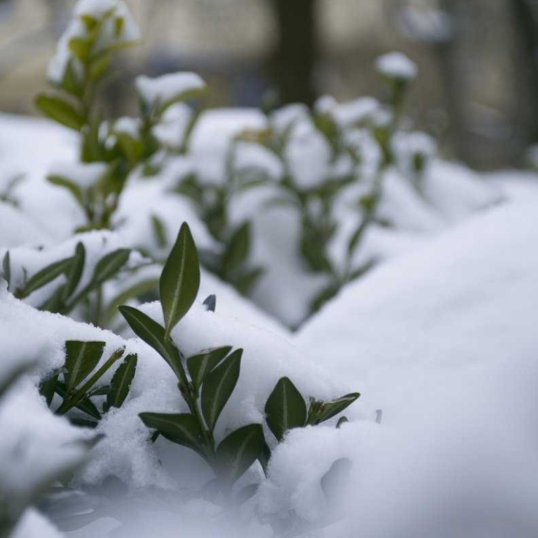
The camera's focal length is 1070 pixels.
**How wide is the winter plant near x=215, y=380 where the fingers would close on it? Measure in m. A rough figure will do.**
0.05 meters

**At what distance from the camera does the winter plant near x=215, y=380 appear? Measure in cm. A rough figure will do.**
25 centimeters

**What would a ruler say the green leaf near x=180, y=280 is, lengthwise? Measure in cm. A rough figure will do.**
3 centimeters

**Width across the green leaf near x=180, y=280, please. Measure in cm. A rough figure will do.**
1 centimeter

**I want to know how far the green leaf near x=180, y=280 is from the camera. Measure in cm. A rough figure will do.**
25 centimeters

